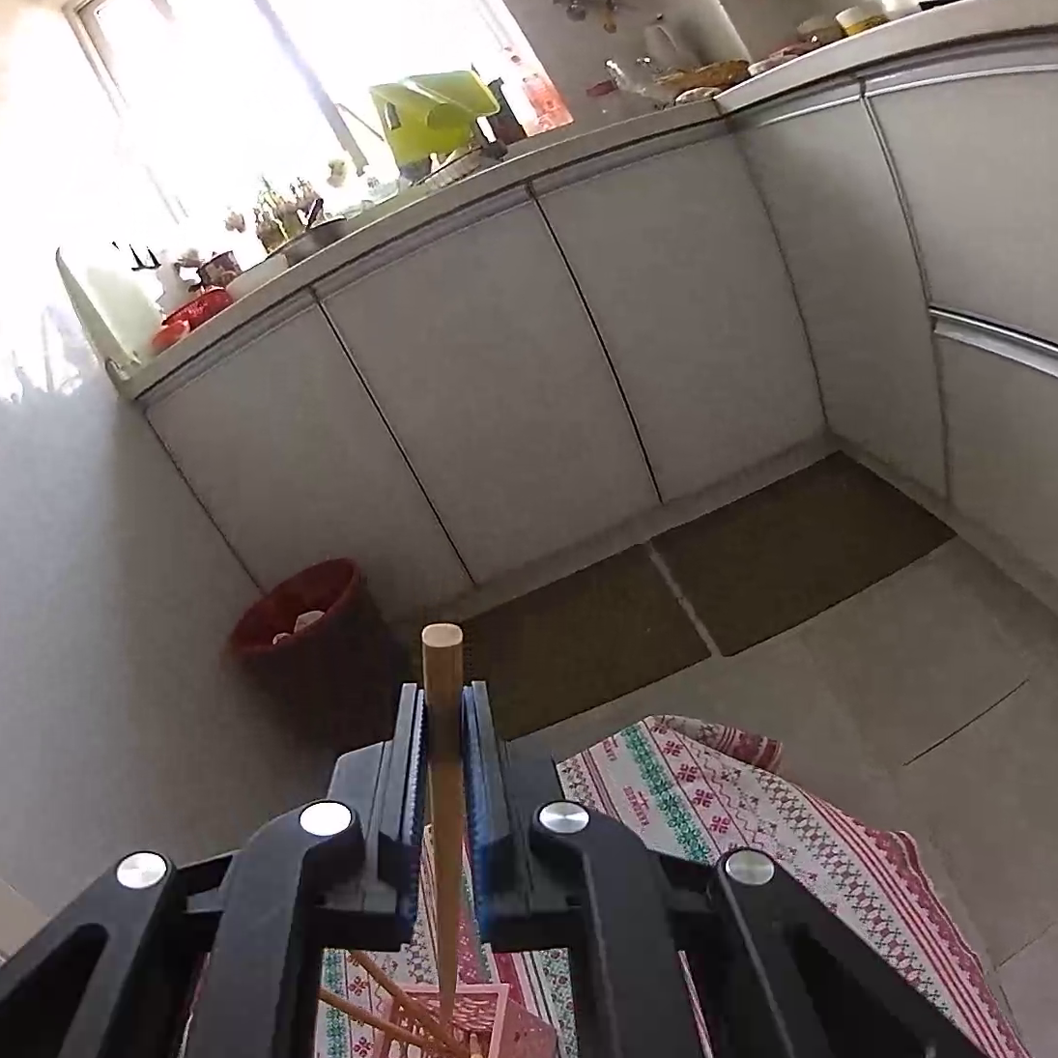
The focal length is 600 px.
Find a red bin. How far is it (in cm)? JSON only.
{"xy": [336, 678], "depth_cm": 94.9}
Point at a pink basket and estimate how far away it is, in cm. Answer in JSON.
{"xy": [518, 1041], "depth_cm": 24.7}
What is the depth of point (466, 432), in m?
1.03
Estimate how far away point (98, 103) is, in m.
1.10
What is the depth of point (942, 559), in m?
0.72
